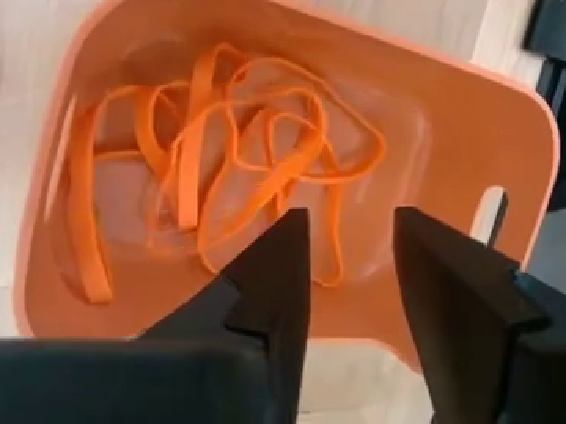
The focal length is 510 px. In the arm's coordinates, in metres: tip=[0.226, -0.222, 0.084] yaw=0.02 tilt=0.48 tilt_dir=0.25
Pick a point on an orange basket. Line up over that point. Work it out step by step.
Orange basket: pixel (456, 109)
Spot straight below the gripper: (224, 149)
Error right in the image ≈ 0.082 m
Error up in the image ≈ 0.012 m
Image right, in the arm's axes = (cos(yaw), sin(yaw)) = (cos(0.02), sin(0.02)) = (1.000, 0.020)
Image up, in the arm's axes = (-sin(yaw), cos(yaw)) = (-0.020, 1.000)
Move = error right · image right + error up · image up = 0.082 · (1.000, 0.020) + 0.012 · (-0.020, 1.000) = (0.082, 0.014) m
Goal = tip + move = (0.226, -0.222) + (0.082, 0.014) = (0.308, -0.208) m
Distance to move = √(0.082² + 0.014²) = 0.083 m
Lined up already (within 0.02 m)? 0.083 ≥ 0.02, so no
